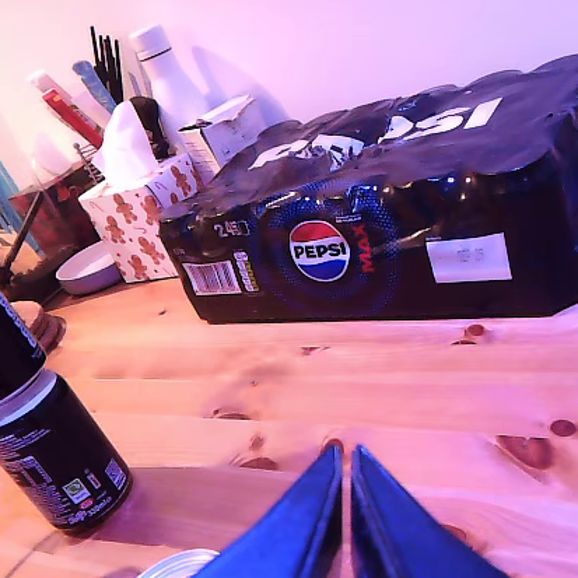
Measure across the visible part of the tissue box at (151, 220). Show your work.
Actual size ≈ 12.5 cm
Edge pixels: (137, 182), (172, 276)
Size in the image = sqrt((172 - 137)^2 + (276 - 182)^2) = 100 px
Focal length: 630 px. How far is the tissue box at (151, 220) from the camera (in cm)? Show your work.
Distance = focal length * actual size / size in the image = 630 * 12.5 / 100 = 78.8 cm
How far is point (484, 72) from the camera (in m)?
0.67
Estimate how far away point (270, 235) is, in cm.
55.9
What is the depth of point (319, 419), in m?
0.47
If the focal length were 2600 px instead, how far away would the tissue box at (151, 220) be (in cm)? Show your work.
Distance = focal length * actual size / size in the image = 2600 * 12.5 / 100 = 325.0 cm
